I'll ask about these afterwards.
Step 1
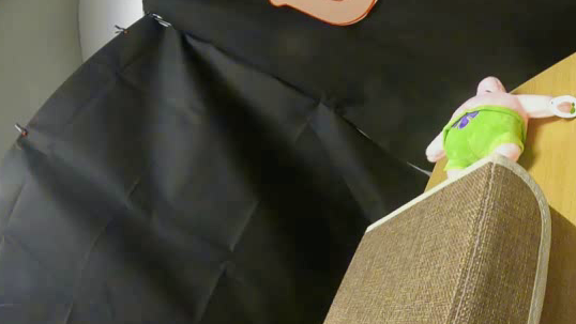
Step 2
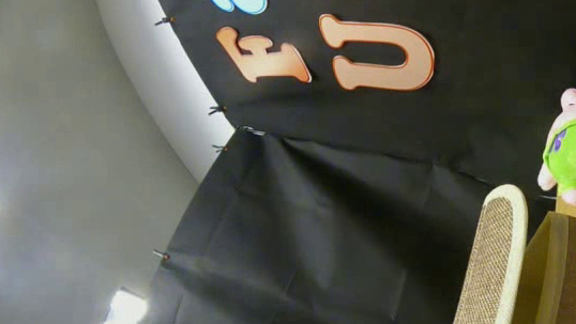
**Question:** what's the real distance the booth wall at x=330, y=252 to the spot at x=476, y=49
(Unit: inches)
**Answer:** Roughly 31.7 inches.

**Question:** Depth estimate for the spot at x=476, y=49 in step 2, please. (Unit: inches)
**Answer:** Roughly 28.2 inches.

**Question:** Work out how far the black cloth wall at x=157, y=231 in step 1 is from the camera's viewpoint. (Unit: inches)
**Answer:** Roughly 38.1 inches.

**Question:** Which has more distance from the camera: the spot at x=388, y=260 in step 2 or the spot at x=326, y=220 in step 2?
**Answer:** The spot at x=326, y=220 in step 2.

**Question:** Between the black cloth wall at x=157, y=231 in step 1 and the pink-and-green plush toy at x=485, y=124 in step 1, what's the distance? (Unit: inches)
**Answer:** Roughly 35.1 inches.

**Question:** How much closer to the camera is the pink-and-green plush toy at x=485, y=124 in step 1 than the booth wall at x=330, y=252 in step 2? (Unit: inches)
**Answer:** 25.4 inches.

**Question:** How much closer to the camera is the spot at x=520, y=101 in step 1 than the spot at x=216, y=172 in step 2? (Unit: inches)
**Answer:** 44.6 inches.

